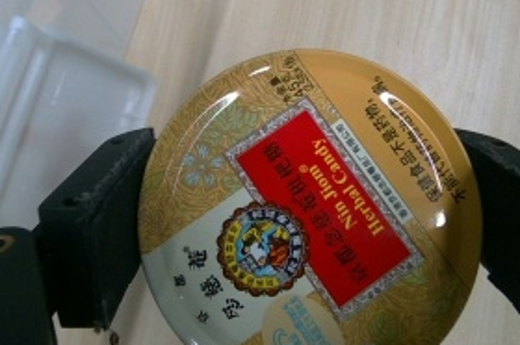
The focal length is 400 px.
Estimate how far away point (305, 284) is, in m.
0.077
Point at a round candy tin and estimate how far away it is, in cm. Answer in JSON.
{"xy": [311, 210], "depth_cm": 7.8}
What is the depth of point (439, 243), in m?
0.077
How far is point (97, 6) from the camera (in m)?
0.222
